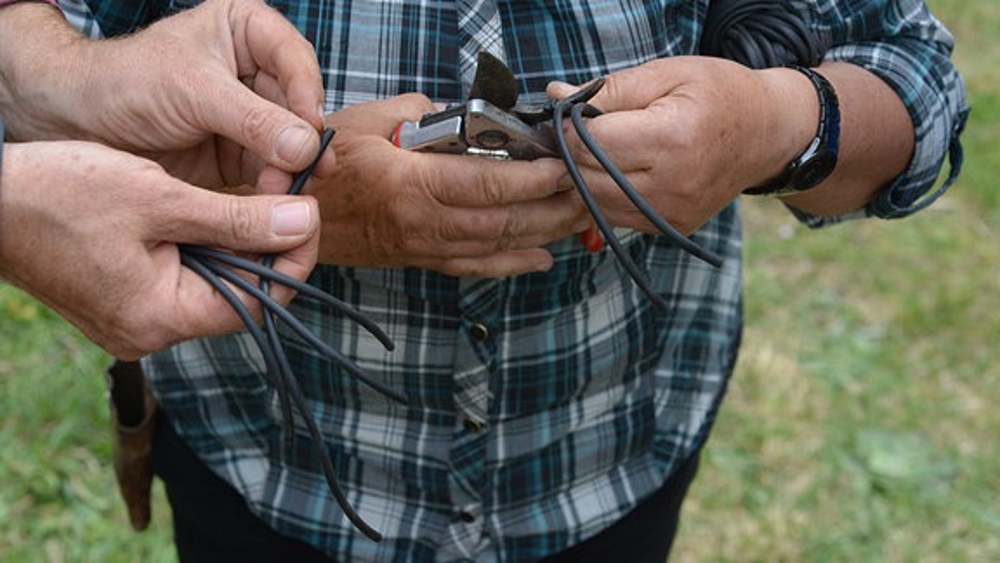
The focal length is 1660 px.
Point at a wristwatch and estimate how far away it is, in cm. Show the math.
Location: (816, 146)
Edge pixels: (790, 193), (832, 86)
Size in pixels = sqrt((832 - 790)^2 + (193 - 86)^2) = 115 px
Actual size: about 5.6 cm
Depth = focal length * actual size / size in pixels = 1660 * 5.6 / 115 = 80.8 cm
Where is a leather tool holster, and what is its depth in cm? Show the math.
Location: (132, 438)
Edge pixels: (127, 362), (139, 530)
Size in pixels = sqrt((139 - 127)^2 + (530 - 362)^2) = 168 px
Actual size: about 9.8 cm
Depth = focal length * actual size / size in pixels = 1660 * 9.8 / 168 = 96.8 cm
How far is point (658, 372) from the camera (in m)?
0.925
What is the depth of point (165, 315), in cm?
68.4
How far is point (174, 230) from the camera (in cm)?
67.5
